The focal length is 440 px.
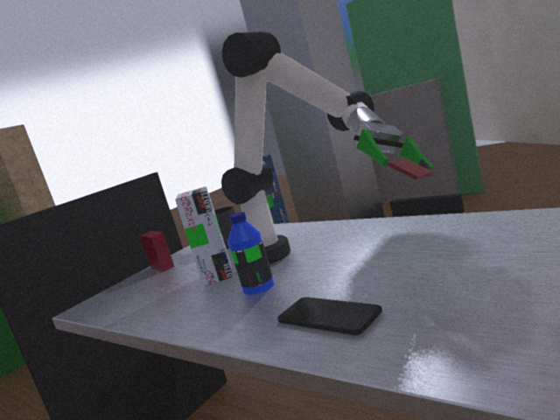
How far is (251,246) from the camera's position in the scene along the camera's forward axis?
0.815 metres

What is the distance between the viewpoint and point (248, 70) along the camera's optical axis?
83.4cm

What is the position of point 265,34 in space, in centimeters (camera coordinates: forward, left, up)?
(86.2, 2.8, 34.2)

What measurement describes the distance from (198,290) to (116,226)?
634mm

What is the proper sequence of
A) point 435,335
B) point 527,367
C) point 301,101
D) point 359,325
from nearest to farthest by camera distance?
point 527,367 < point 435,335 < point 359,325 < point 301,101

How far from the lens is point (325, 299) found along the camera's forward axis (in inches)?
28.08

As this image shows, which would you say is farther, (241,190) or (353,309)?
(241,190)

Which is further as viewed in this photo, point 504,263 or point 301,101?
point 301,101

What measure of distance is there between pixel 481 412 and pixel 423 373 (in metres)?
0.078

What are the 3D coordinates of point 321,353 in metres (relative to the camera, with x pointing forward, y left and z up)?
(0.581, -0.055, -0.189)

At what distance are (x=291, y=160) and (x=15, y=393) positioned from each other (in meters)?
1.827

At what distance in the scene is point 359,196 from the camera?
2.483m

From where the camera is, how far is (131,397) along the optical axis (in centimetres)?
144.3

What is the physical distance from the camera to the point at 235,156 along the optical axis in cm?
94.3

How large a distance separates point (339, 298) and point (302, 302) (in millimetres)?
60

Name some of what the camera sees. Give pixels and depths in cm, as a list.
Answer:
- box [204,235]: 93.0 cm
- bottle [249,255]: 81.7 cm
- tile [410,169]: 74.5 cm

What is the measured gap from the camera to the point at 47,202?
249.8 centimetres

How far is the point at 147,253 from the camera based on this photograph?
3.841 ft
